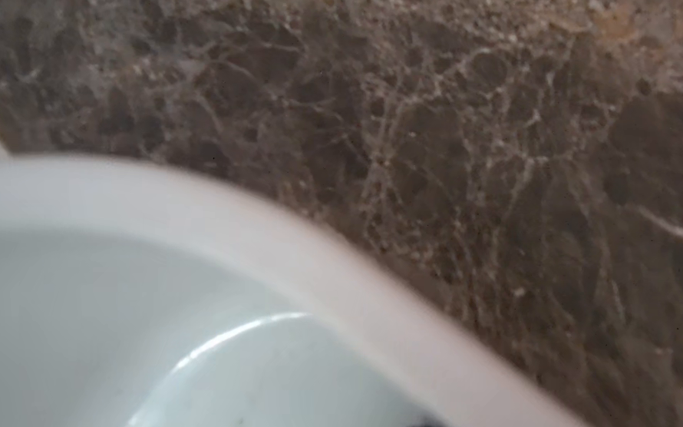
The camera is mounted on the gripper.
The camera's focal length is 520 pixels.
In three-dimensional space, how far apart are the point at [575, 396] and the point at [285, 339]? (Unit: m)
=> The Euclidean distance from the point at [575, 396] to the point at [285, 339] measures 0.058 m.
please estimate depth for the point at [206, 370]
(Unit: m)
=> In this image, the depth of the point at [206, 370] is roughly 0.113 m.
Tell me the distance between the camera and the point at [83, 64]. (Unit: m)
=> The camera sees the point at [83, 64] at a depth of 0.130 m.
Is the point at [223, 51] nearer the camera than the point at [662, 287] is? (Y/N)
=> N.
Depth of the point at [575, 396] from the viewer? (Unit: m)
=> The point at [575, 396] lies at roughly 0.098 m from the camera.
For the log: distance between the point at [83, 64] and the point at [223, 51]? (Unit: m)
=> The estimated distance from the point at [223, 51] to the point at [83, 64] is 0.031 m.
